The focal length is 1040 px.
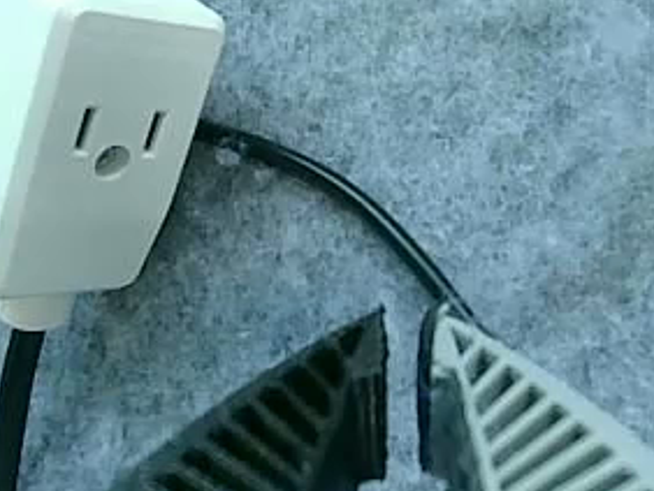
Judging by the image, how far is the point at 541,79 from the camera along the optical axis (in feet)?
0.49

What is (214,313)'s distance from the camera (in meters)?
0.17

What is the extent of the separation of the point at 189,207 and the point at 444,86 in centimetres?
4.7

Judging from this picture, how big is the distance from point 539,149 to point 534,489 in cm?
6.5

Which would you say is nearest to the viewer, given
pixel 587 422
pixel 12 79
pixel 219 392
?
pixel 587 422

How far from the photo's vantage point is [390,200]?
0.517ft

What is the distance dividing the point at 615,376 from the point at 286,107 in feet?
0.22

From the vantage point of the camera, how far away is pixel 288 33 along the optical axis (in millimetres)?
170

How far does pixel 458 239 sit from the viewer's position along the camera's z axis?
15.1cm

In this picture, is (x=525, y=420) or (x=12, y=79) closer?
(x=525, y=420)

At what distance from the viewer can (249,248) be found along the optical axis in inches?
6.60

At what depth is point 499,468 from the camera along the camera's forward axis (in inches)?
3.88

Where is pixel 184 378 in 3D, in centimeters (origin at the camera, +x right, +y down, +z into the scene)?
(-2.2, 2.1, 17.0)

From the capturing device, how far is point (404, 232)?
0.15m

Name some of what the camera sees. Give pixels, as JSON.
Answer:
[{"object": "black cord", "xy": [358, 202]}]

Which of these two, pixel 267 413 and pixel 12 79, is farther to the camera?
pixel 12 79

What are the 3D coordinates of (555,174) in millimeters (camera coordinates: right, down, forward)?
(32, -10, 146)
